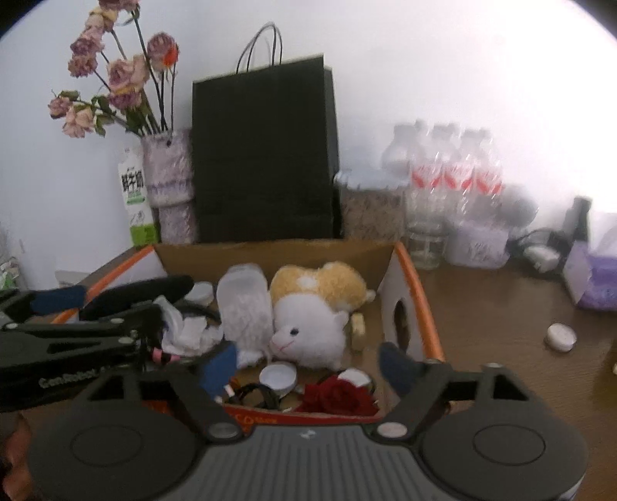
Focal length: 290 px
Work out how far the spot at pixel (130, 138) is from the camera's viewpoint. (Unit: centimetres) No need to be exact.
58 cm
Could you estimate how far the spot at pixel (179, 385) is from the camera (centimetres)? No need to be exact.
7 cm
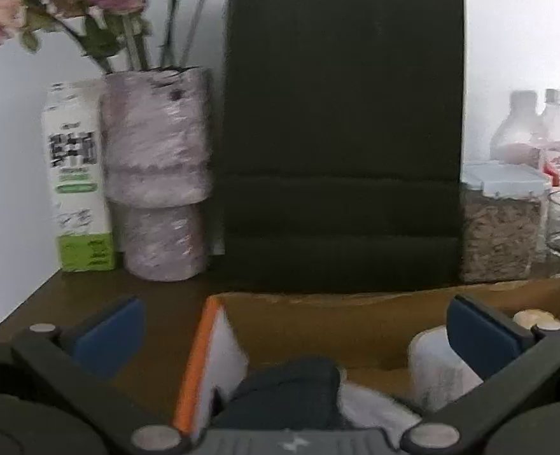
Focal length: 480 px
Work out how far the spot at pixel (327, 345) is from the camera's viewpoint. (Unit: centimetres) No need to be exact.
38 cm
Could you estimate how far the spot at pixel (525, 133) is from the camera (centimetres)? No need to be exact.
55 cm
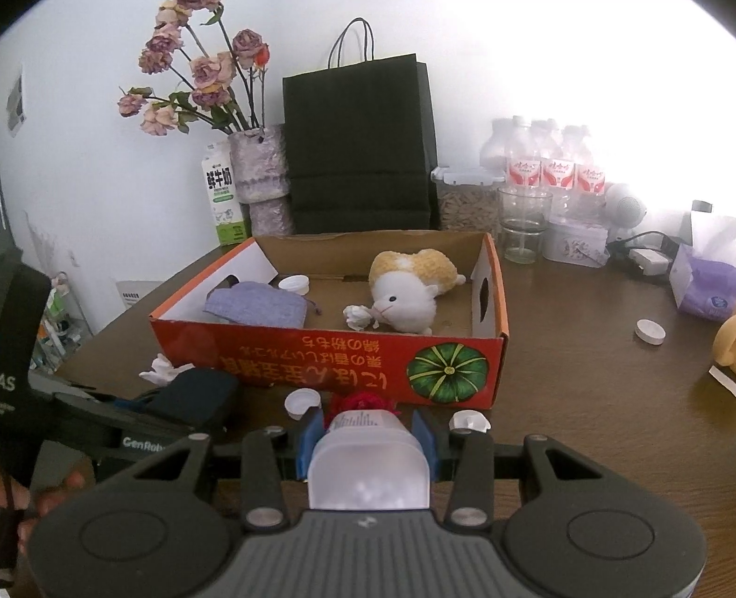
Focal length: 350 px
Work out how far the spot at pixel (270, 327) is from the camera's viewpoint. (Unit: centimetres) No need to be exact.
26 cm
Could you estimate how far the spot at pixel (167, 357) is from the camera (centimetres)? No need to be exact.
32 cm
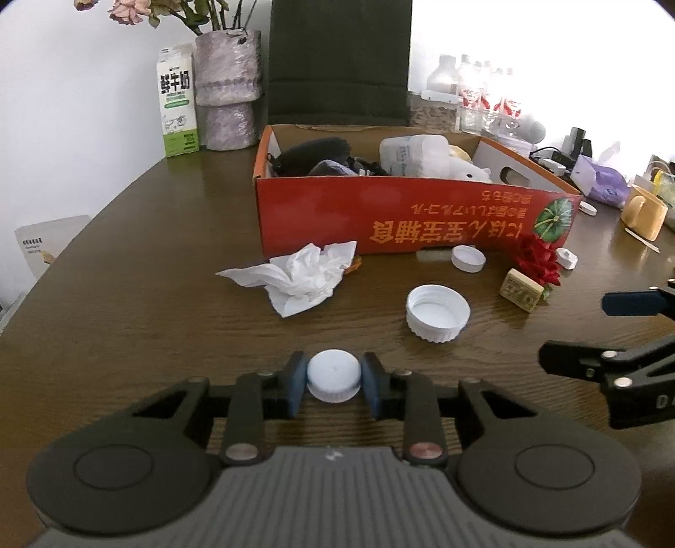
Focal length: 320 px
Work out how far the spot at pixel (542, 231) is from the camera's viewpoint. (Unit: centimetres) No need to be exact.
27 cm
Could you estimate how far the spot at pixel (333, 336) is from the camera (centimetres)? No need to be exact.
20 cm
